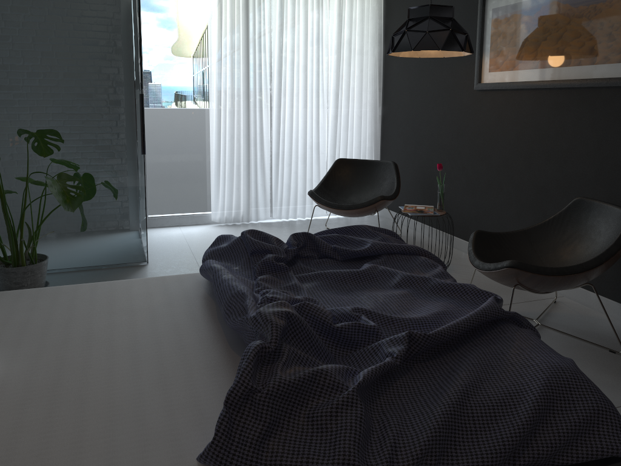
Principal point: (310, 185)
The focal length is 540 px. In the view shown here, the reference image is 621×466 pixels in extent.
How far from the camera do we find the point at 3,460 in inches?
46.7

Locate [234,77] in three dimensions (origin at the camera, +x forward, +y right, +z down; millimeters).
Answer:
(5144, -731, -1029)

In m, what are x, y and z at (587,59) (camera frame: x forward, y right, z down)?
(3.22, 1.67, -0.75)

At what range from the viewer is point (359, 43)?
557 centimetres

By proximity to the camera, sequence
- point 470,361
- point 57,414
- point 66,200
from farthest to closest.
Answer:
point 66,200 > point 470,361 > point 57,414

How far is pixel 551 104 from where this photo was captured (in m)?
3.52

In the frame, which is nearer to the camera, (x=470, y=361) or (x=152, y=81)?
(x=470, y=361)

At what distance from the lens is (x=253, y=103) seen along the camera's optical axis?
17.3 feet

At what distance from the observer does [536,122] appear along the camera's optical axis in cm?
365

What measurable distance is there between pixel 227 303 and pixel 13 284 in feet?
6.53

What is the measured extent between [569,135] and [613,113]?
0.34 m

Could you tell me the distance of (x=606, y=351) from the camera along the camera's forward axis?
2712 mm

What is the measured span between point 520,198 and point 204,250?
2.50 meters

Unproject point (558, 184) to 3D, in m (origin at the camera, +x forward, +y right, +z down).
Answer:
(3.49, 1.61, -0.01)

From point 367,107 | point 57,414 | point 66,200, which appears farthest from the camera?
point 367,107

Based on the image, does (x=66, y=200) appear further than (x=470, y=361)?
Yes

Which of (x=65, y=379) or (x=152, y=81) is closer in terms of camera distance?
(x=65, y=379)

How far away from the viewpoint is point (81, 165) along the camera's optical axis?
3.79 meters

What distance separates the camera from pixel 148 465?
1177 mm

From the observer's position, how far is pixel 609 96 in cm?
310

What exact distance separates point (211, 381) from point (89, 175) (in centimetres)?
238

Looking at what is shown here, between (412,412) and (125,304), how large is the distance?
49.1 inches

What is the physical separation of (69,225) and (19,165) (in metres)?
0.52
